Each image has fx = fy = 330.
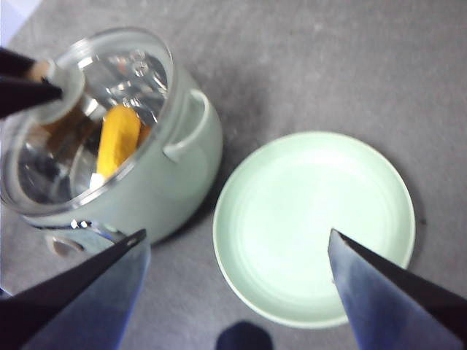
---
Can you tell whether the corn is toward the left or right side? left
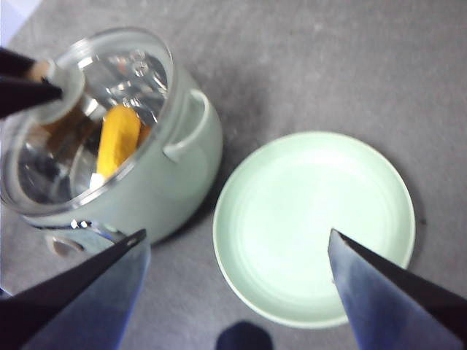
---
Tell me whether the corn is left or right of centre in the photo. left
